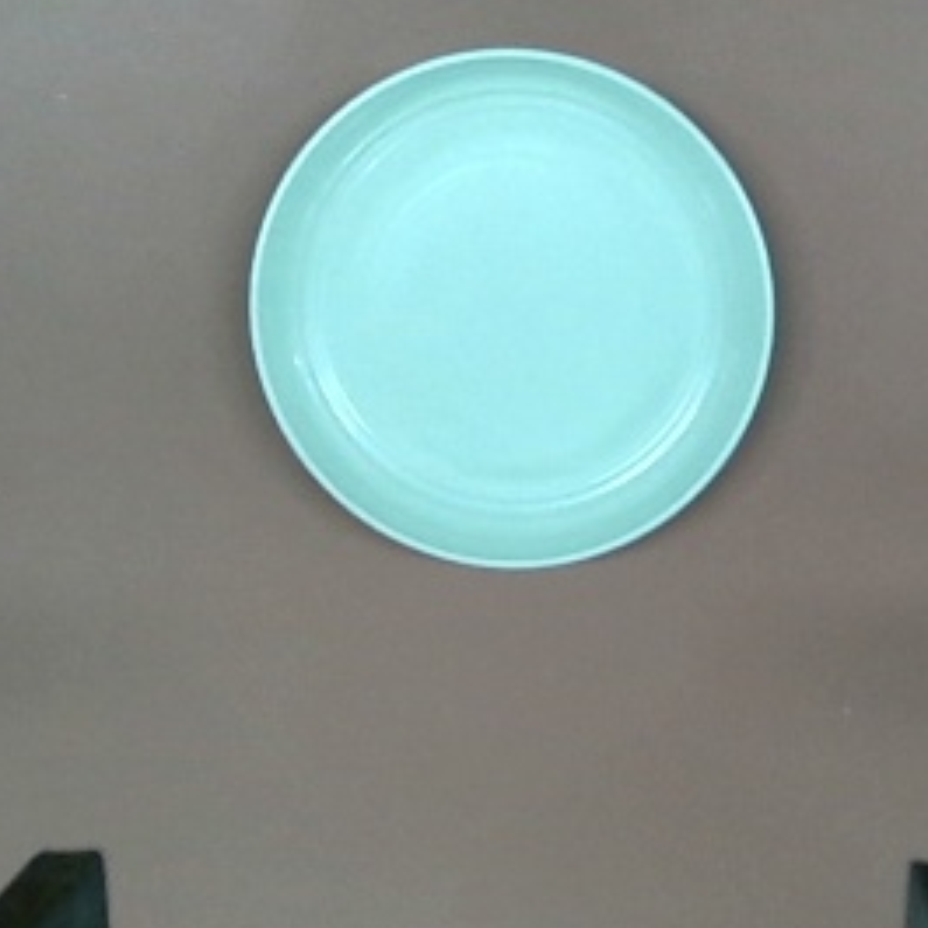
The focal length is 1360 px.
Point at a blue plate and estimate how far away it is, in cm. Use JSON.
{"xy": [509, 288], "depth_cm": 53.1}
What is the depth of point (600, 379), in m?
0.537
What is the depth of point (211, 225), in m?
0.533
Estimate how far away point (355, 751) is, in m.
0.575
